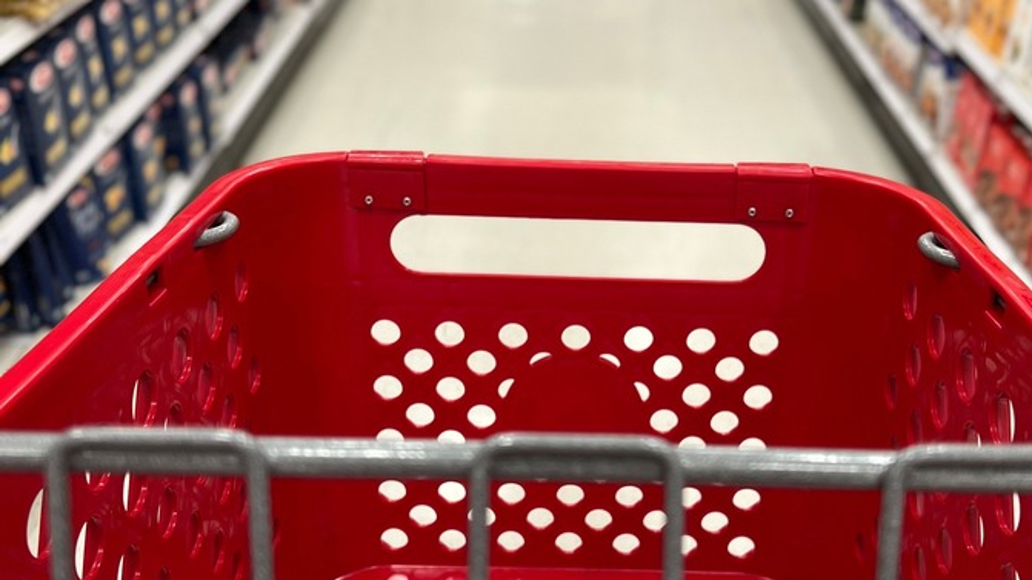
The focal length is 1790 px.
1. What is the distance between the camera and the blue product box located at (40, 113)? No need to be exact.
10 feet
